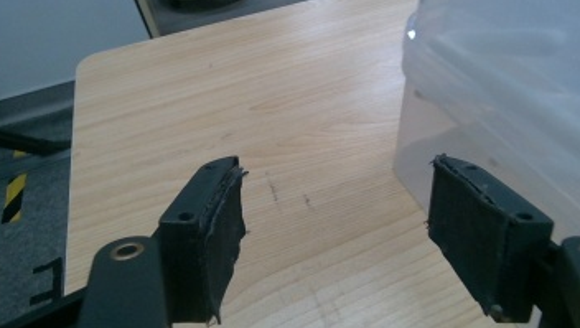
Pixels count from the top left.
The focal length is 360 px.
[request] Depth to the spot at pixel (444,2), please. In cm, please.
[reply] 17.1
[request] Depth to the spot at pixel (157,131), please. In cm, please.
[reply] 32.6
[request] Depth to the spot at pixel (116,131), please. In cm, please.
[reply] 33.0
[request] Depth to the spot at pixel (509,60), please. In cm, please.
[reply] 15.0
